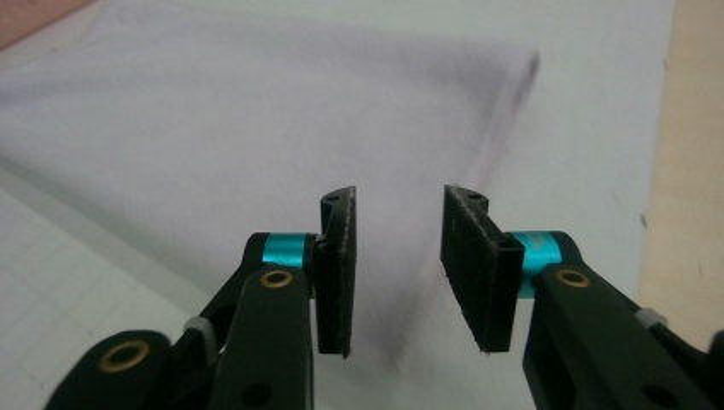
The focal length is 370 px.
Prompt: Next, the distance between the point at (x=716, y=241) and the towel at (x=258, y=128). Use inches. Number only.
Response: 9.7

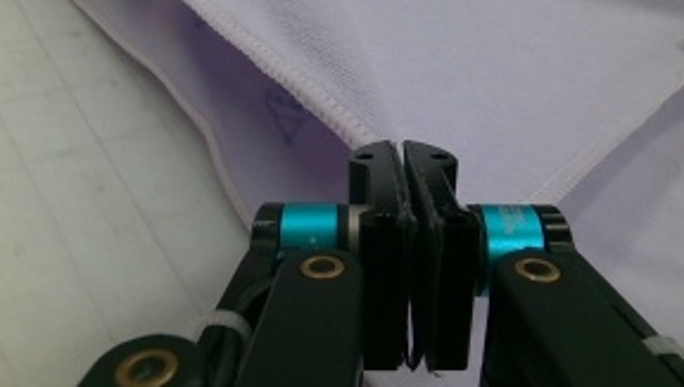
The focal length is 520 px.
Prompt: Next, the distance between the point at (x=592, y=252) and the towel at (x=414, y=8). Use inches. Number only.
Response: 4.9

